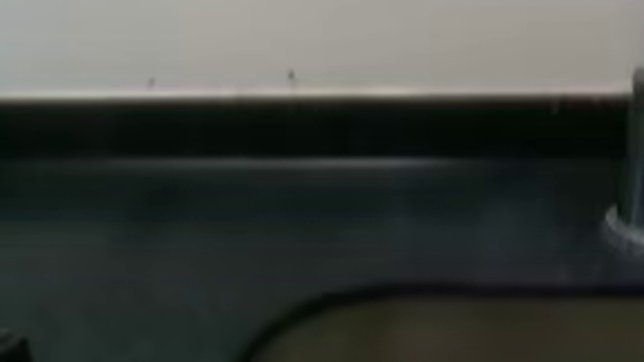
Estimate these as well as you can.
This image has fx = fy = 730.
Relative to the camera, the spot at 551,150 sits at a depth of 500 millimeters.
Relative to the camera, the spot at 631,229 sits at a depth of 418 millimeters.
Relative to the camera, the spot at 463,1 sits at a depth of 475 millimeters.
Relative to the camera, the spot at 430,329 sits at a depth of 395 millimeters.
